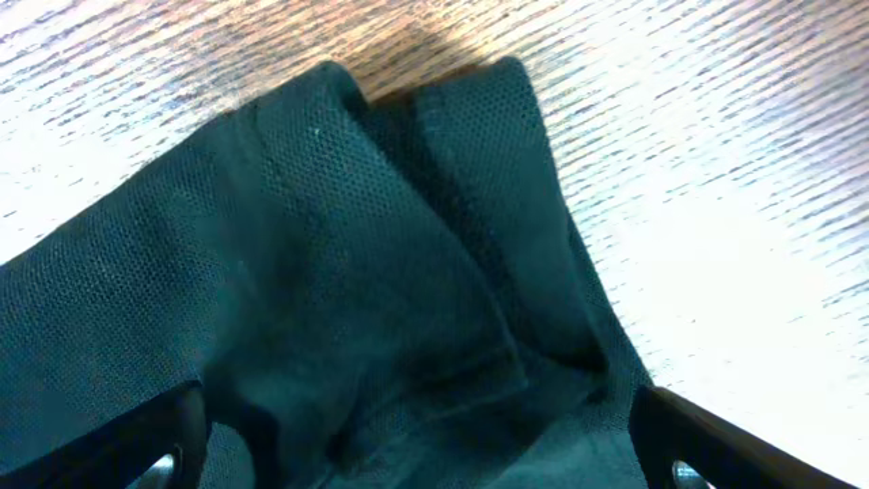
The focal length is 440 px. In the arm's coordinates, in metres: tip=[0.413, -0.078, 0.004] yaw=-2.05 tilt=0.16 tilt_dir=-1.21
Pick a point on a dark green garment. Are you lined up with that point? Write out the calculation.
Dark green garment: at (333, 264)
Where the gripper would land: (424, 376)
Offset right in the image ≈ -0.020 m
Offset up in the image ≈ 0.029 m
Image right, in the arm's axes = (cos(yaw), sin(yaw)) = (cos(-2.05), sin(-2.05)) = (-0.461, -0.887)
Image up, in the arm's axes = (-sin(yaw), cos(yaw)) = (0.887, -0.461)
Move = offset right · image right + offset up · image up = -0.020 · (-0.461, -0.887) + 0.029 · (0.887, -0.461) = (0.035, 0.004) m
Target = tip + move = (0.413, -0.078) + (0.035, 0.004) = (0.448, -0.074) m
Length of the move = √(0.035² + 0.004²) = 0.035 m
Lined up (within 0.02 m)? 0.035 ≥ 0.02, so no
